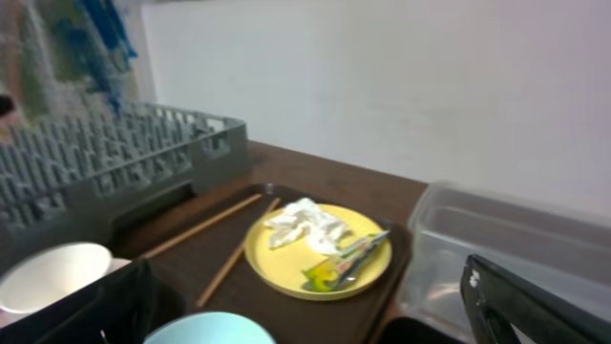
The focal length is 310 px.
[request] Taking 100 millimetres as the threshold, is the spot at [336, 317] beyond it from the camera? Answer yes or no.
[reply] yes
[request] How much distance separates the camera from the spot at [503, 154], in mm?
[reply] approximately 522 millimetres
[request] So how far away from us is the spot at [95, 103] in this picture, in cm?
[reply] approximately 88.5 centimetres
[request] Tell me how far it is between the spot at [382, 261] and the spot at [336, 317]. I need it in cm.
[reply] approximately 10.1 centimetres
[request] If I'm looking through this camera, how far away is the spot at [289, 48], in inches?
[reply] approximately 27.0 inches
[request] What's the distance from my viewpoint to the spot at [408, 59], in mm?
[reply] approximately 558 millimetres
